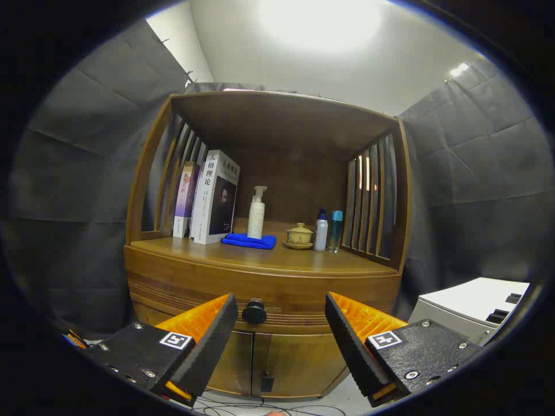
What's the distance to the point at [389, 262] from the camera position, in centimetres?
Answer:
32.6 cm
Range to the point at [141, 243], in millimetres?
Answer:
300 mm
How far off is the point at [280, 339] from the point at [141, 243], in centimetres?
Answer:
33.5 cm
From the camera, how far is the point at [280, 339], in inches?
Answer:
10.0 in
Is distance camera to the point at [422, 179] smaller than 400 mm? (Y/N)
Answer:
N
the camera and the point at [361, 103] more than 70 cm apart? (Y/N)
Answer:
Y
